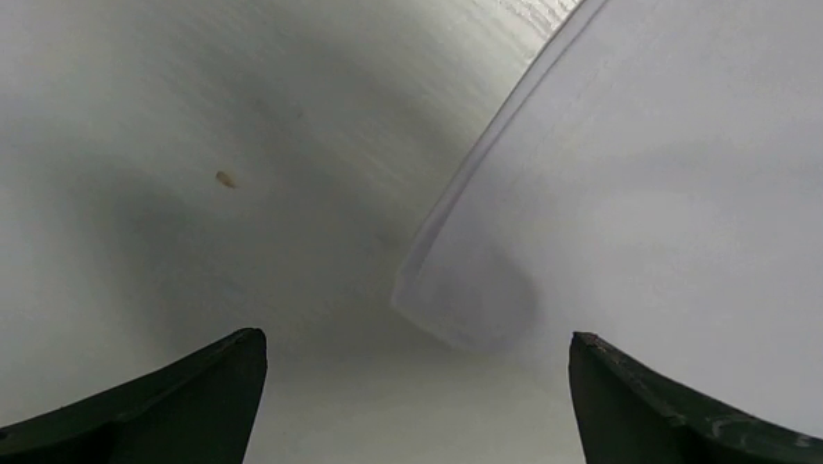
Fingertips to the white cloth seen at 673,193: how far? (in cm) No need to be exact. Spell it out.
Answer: nine centimetres
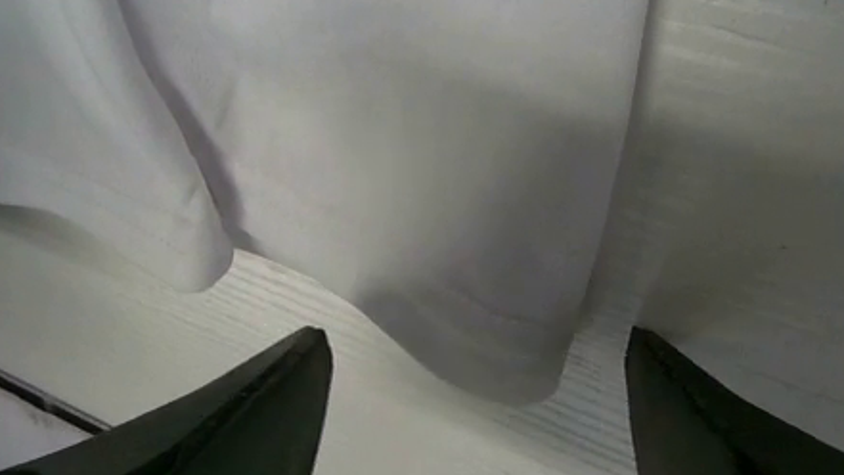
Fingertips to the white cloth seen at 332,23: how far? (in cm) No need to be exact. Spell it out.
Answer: seven centimetres
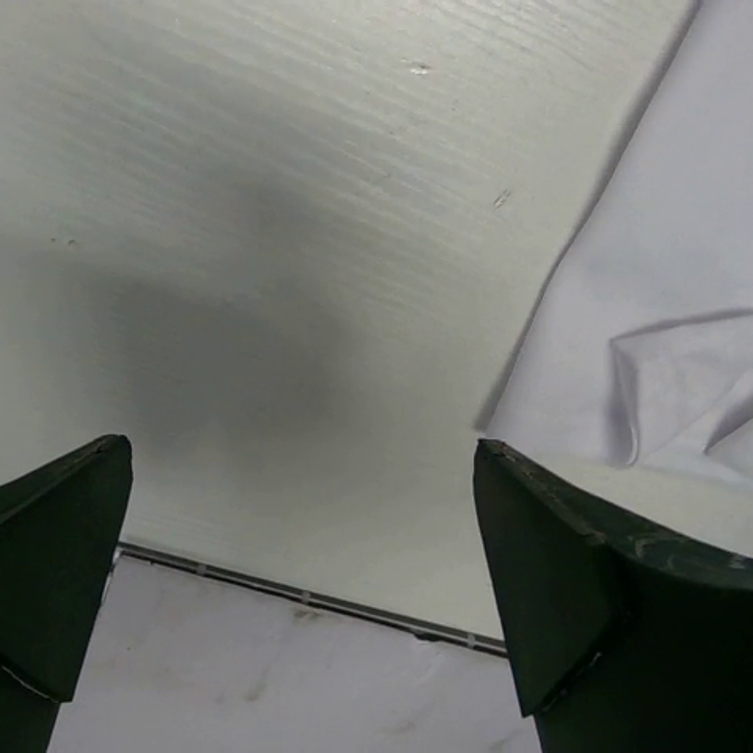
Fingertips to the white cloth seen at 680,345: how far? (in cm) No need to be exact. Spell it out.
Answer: seventeen centimetres
